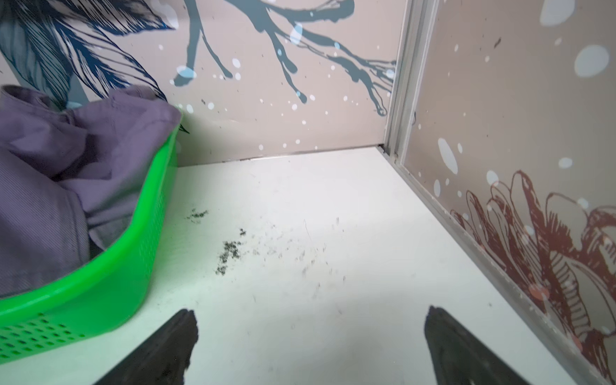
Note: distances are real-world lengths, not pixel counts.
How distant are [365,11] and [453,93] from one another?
19.9 cm

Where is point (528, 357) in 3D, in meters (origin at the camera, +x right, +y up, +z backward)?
(0.187, -0.130, -0.201)

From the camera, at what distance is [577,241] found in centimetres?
22.4

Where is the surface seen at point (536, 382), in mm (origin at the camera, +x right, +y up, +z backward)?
(181, -140, -188)

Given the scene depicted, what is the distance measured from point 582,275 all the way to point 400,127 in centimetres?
34.4

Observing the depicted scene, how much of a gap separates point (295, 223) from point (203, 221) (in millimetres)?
130

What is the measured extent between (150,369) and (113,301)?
0.180 metres

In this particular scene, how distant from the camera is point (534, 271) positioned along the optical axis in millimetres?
273

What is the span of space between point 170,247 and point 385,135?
0.453m

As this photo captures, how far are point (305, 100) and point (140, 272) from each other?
1.221 feet

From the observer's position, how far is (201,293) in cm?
25.3

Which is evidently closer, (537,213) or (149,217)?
(149,217)

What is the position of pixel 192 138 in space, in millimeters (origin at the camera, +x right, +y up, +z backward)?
(-228, 100, -469)

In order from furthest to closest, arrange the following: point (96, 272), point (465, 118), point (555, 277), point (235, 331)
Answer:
point (465, 118) → point (555, 277) → point (235, 331) → point (96, 272)

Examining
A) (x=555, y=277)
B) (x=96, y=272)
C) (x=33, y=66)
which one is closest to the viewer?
(x=96, y=272)

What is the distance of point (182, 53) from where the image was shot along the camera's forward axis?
0.396 m

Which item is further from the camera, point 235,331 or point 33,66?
point 33,66

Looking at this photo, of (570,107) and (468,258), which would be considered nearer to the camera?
(570,107)

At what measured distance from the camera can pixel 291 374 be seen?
19.6 cm

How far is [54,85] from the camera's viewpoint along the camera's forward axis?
1.282 ft

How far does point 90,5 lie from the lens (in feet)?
1.134

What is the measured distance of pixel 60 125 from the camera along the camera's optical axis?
1.106 ft

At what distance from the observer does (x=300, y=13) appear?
1.276 feet
